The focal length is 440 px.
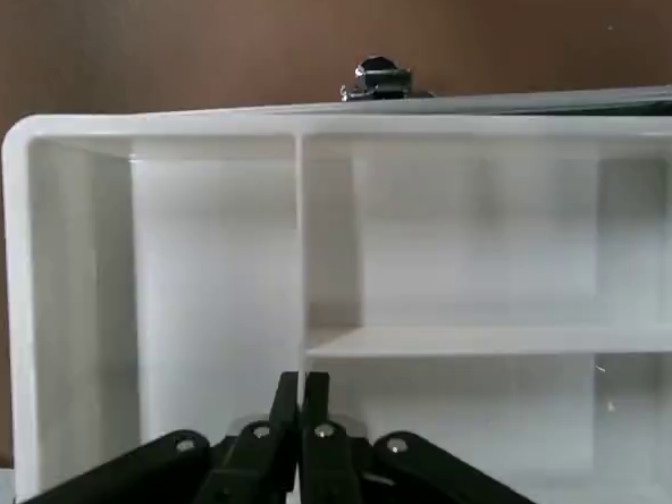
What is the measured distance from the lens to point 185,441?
0.10 metres

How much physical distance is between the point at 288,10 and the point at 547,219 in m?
0.21

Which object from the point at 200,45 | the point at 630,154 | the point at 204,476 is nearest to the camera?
the point at 204,476

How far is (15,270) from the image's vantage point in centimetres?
13.1

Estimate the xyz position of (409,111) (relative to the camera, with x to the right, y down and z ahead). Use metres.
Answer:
(0.025, -0.048, 0.153)

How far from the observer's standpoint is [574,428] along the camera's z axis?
0.532ft

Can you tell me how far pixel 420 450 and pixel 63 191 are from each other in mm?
136

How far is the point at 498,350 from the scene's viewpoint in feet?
0.51

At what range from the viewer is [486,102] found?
159 millimetres

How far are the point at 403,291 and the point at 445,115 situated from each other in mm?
63

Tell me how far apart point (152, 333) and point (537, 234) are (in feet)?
0.49

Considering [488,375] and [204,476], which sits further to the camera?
[488,375]

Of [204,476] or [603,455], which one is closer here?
[204,476]

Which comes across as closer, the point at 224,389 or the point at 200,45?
the point at 224,389

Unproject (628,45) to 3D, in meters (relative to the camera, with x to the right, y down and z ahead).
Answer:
(0.183, -0.129, 0.276)

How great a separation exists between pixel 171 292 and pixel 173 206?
0.108 feet

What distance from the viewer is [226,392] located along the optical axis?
16.9 cm

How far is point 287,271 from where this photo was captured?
166 mm

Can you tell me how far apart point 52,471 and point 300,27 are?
10.17 inches

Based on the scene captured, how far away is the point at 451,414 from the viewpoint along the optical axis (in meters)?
0.16

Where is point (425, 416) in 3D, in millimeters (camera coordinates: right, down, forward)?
(33, 61, 164)

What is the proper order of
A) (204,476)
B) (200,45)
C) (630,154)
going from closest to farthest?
(204,476), (630,154), (200,45)

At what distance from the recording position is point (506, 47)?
0.28m
